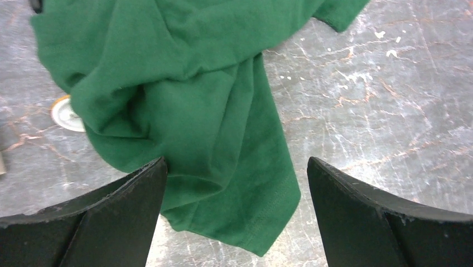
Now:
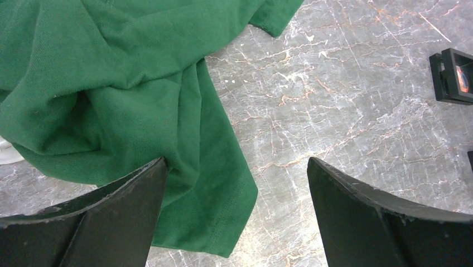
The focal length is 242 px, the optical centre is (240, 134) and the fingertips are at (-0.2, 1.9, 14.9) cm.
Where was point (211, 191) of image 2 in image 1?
[253, 189]
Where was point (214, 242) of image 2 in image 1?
[250, 240]
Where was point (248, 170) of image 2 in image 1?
[293, 173]
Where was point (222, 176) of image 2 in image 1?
[266, 175]
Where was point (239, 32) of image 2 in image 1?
[301, 26]
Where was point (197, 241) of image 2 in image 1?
[234, 235]
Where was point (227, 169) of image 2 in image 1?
[272, 169]
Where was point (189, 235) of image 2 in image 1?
[227, 228]
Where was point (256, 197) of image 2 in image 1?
[299, 200]
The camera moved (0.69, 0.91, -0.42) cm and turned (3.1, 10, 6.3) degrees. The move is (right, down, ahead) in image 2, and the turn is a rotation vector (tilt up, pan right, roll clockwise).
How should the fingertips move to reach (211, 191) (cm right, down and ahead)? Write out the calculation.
Same point in image 1: (253, 189)
Lens distortion: small, but the parallax is too slight for a reliable depth
Estimated depth: about 21.0 cm
Right of the camera = (x - centre x) * depth / focal length = (211 - 240) * 21.0 / 242 = -2.5 cm
Down from the camera = (y - centre y) * depth / focal length = (191 - 134) * 21.0 / 242 = 4.9 cm
Offset = (right, down, depth) - fingertips = (-2.5, 4.9, 21.0) - (-0.2, 1.9, 14.9) = (-2.3, 3.0, 6.1) cm
Between the fingers? no
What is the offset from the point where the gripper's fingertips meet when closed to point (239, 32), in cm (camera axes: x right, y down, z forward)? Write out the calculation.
Same point in image 1: (301, 26)
Lens distortion: small
Corrected for the turn = (301, 26) rotated by (-3.1, -10, -6.3) degrees = (246, 40)
Shift in y = 40 - 32 = 8 px, too small to triangulate
Estimated depth: about 24.9 cm
Right of the camera = (x - centre x) * depth / focal length = (239 - 240) * 24.9 / 242 = -0.1 cm
Down from the camera = (y - centre y) * depth / focal length = (32 - 134) * 24.9 / 242 = -10.5 cm
Offset = (right, down, depth) - fingertips = (-0.1, -10.5, 24.9) - (-0.2, 1.9, 14.9) = (0.1, -12.4, 10.0) cm
Between the fingers? no
